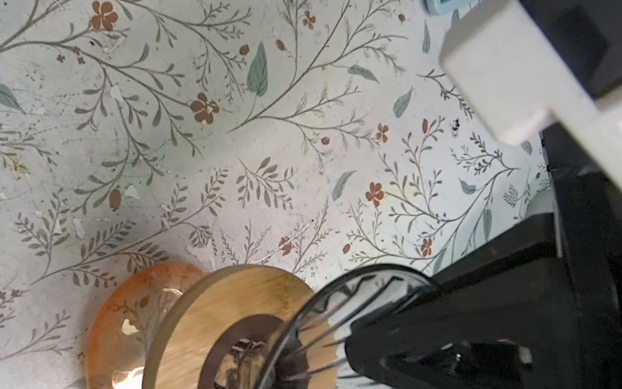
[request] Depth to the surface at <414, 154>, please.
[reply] 45.1 cm
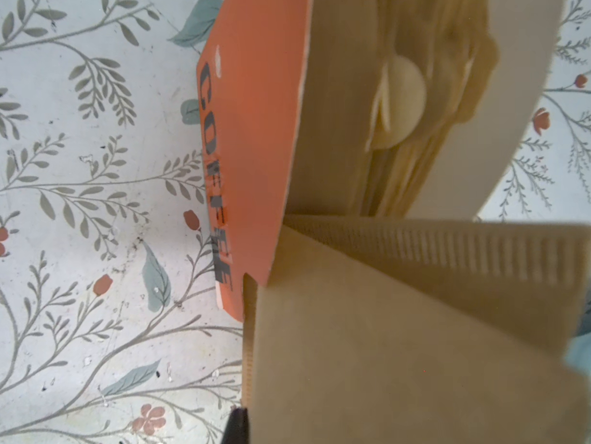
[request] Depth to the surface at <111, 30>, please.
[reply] 13.9 cm
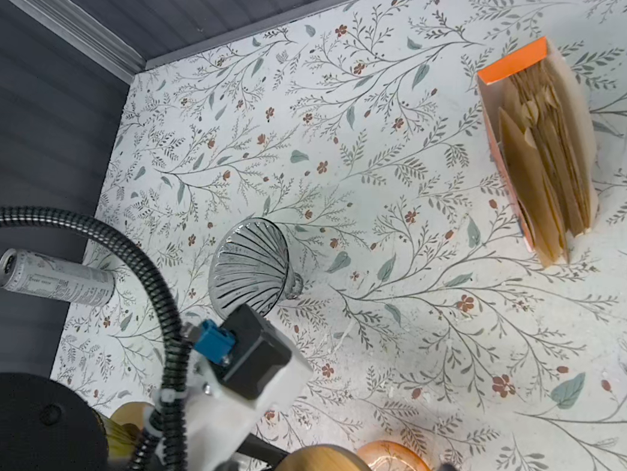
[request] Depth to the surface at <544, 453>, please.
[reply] 31.2 cm
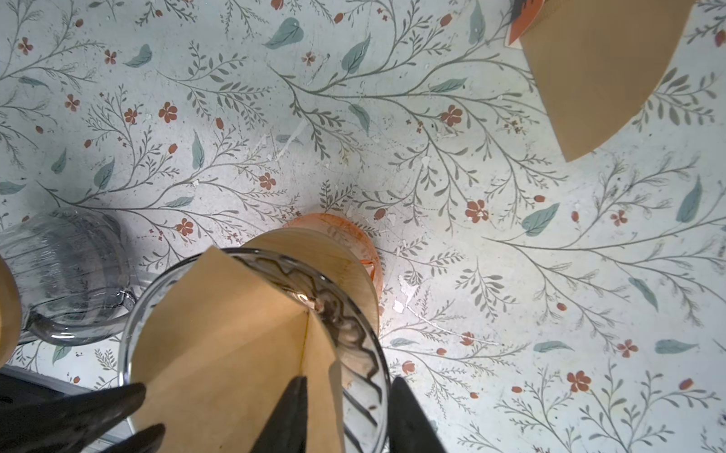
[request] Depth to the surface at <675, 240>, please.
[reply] 25.3 cm
